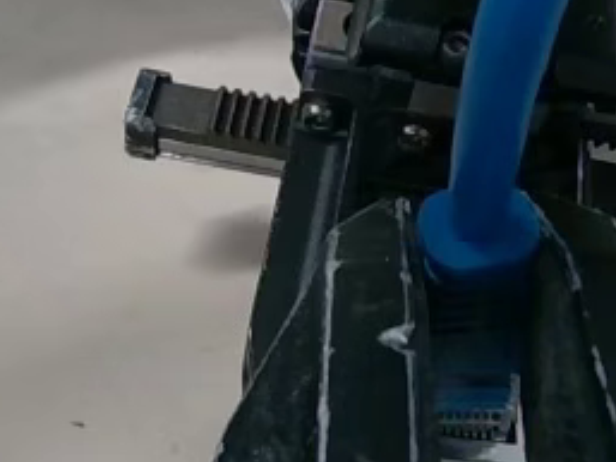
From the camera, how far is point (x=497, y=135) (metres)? 0.072 meters.
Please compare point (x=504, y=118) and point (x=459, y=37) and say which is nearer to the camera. Point (x=504, y=118).
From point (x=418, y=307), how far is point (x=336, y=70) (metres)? 0.054 meters.
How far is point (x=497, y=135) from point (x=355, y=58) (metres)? 0.049 meters.
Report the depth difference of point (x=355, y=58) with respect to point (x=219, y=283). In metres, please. -0.039 meters.
